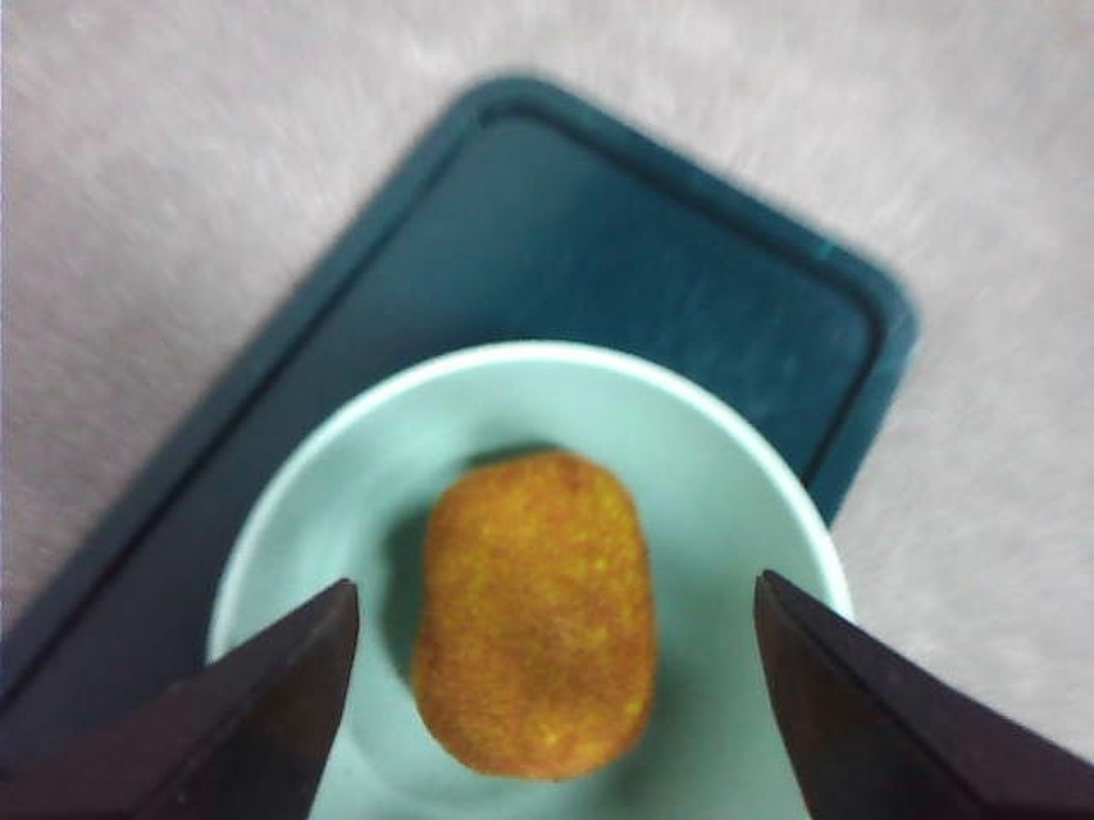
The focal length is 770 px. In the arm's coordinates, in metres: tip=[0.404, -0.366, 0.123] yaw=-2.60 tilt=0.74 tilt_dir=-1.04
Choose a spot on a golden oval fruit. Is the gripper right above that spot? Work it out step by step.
Golden oval fruit: at (539, 610)
Where the gripper would land: (563, 626)
Offset right in the image ≈ -0.005 m
Offset up in the image ≈ 0.003 m
Image right, in the arm's axes = (cos(yaw), sin(yaw)) = (cos(-2.60), sin(-2.60)) = (-0.857, -0.516)
Image up, in the arm's axes = (-sin(yaw), cos(yaw)) = (0.516, -0.857)
Move = offset right × image right + offset up × image up = -0.005 × (-0.857, -0.516) + 0.003 × (0.516, -0.857) = (0.006, 0.000) m
New position = tip + move = (0.404, -0.366) + (0.006, 0.000) = (0.410, -0.366) m
Distance to move = √(0.006² + 0.000²) = 0.006 m
Lined up (within 0.02 m)? 0.006 < 0.02, so yes
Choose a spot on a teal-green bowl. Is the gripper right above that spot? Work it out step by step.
Teal-green bowl: at (332, 487)
Where the gripper would land: (563, 626)
Offset right in the image ≈ -0.050 m
Offset up in the image ≈ 0.030 m
Image right, in the arm's axes = (cos(yaw), sin(yaw)) = (cos(-2.60), sin(-2.60)) = (-0.857, -0.516)
Image up, in the arm's axes = (-sin(yaw), cos(yaw)) = (0.516, -0.857)
Move = offset right × image right + offset up × image up = -0.050 × (-0.857, -0.516) + 0.030 × (0.516, -0.857) = (0.058, 0.000) m
New position = tip + move = (0.404, -0.366) + (0.058, 0.000) = (0.462, -0.366) m
Distance to move = √(0.058² + 0.000²) = 0.058 m
Lined up (within 0.02 m)? 0.058 ≥ 0.02, so no
